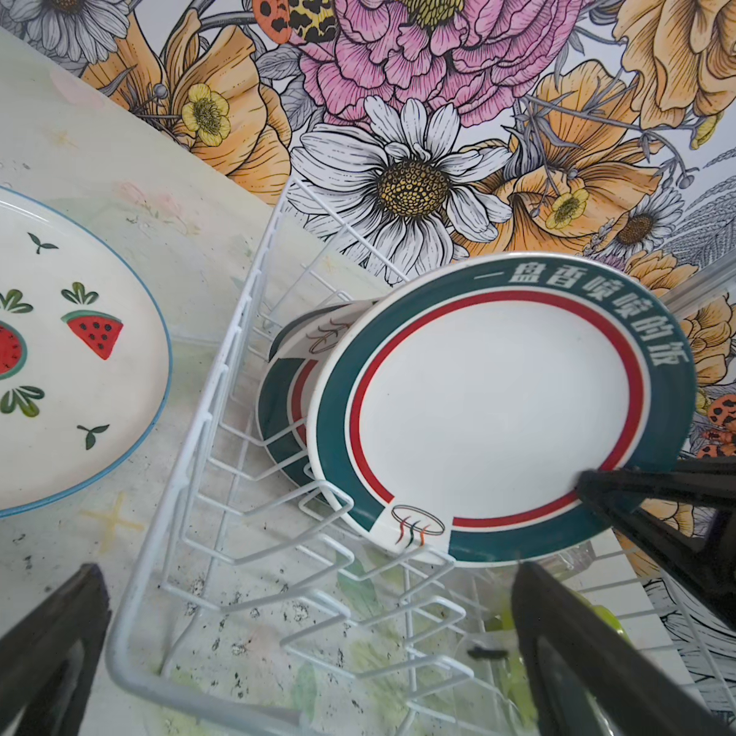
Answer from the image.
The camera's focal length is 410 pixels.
In image coordinates, the gripper lies on the following side of the dish rack located at x=251, y=553: right.
For the plate located at x=513, y=374 to get to the dish rack located at x=251, y=553, it must be dragged across the image to the left.
Considering only the image's vertical axis, the way the dish rack located at x=251, y=553 lies from the plate located at x=513, y=374 is down.
